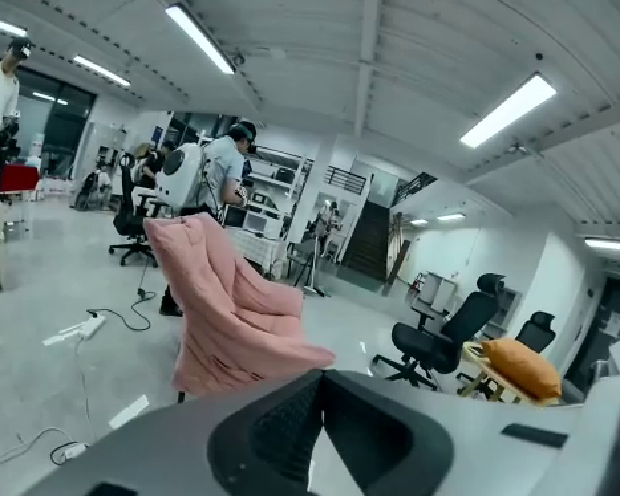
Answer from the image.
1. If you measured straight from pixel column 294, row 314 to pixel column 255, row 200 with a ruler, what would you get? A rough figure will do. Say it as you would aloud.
two hundred forty-one centimetres
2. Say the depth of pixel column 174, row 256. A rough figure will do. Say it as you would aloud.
forty-three centimetres
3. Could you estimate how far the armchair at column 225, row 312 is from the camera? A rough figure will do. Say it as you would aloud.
forty-eight centimetres
